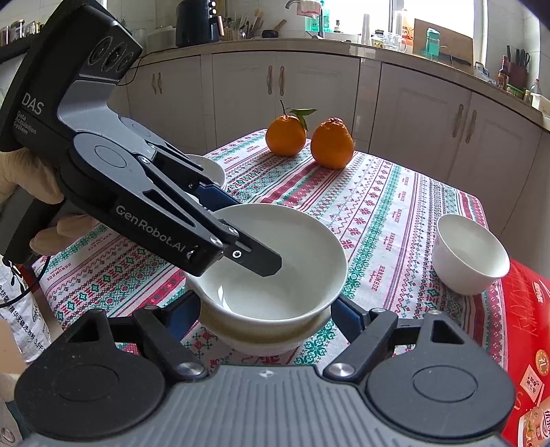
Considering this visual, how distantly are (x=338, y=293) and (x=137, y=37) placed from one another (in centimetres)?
199.9

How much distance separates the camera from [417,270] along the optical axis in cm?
25.9

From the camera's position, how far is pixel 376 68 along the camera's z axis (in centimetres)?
77.7

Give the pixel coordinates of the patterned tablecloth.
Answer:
(388, 220)

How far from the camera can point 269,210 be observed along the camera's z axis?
18.9cm

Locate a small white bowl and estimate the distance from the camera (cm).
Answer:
(469,254), 25.4 cm

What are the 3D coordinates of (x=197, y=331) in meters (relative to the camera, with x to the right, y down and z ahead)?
(-0.058, 0.081, 0.202)

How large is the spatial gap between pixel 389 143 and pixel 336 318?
1.036 metres

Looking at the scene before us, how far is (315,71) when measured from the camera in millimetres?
904

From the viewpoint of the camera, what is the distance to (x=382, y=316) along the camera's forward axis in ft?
0.297

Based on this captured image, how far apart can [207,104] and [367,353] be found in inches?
57.72

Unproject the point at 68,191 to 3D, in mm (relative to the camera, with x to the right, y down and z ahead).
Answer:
(-77, -18, 77)

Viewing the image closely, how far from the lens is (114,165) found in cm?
9.0

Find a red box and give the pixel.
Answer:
(526, 327)

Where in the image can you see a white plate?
(213, 169)

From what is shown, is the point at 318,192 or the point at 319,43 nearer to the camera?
the point at 318,192

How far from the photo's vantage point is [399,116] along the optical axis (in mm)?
847

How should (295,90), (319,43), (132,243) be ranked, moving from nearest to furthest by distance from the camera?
(132,243), (319,43), (295,90)

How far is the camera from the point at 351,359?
61 mm

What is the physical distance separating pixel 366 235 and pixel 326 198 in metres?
0.092

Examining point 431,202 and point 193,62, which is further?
point 193,62
